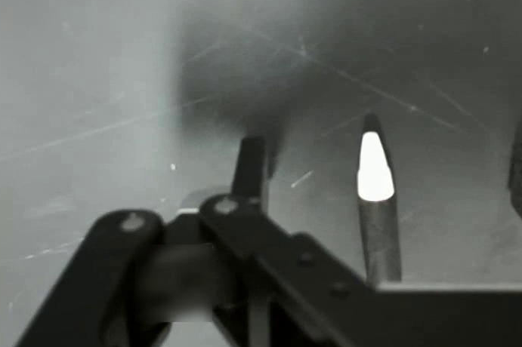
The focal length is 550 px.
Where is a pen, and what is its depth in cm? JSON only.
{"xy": [378, 218], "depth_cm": 17.5}
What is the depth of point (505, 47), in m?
0.159
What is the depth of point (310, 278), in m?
0.089
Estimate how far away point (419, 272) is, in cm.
18.1
